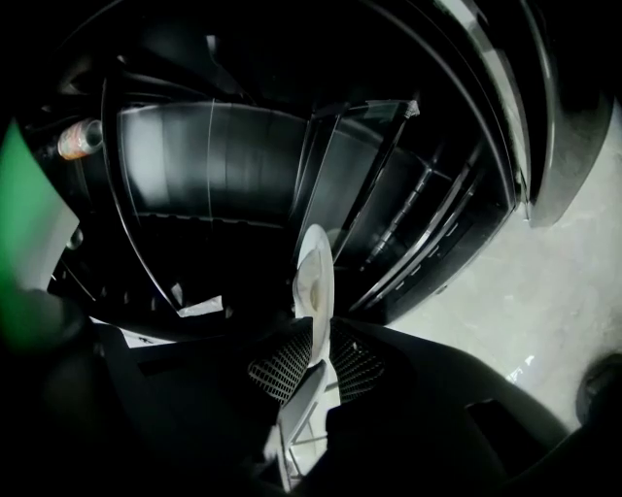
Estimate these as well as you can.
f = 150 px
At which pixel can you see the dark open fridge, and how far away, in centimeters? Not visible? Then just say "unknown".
column 224, row 176, 28.0 centimeters
